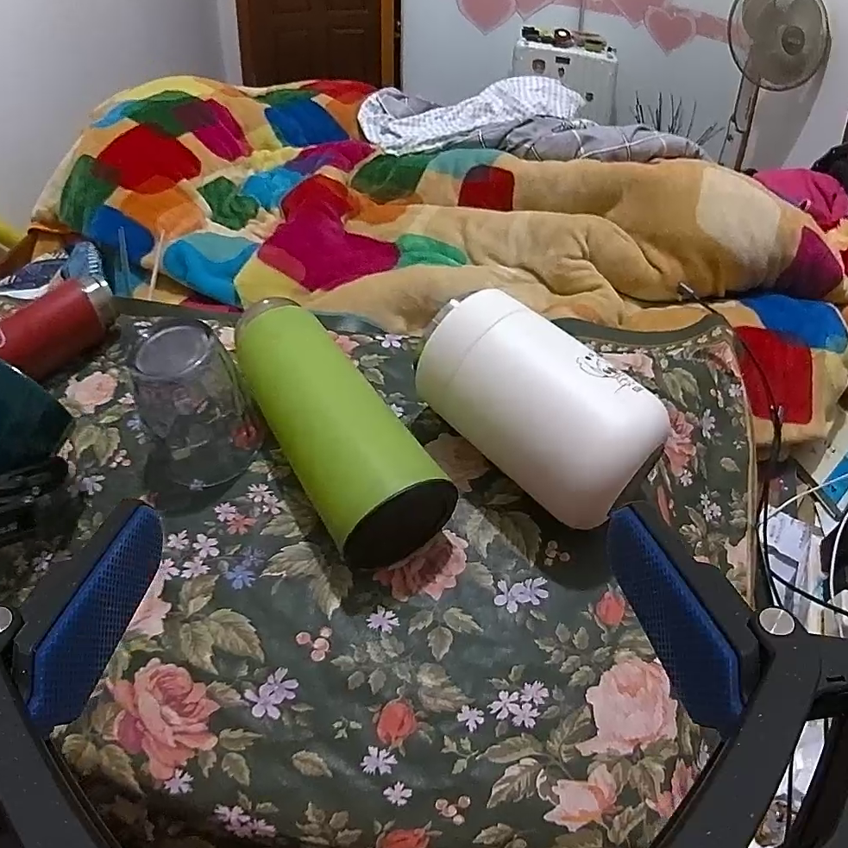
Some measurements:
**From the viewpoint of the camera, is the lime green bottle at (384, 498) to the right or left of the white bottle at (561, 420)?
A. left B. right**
A

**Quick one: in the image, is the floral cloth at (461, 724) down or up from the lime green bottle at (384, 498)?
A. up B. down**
B

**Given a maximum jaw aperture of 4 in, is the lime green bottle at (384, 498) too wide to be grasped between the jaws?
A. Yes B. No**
B

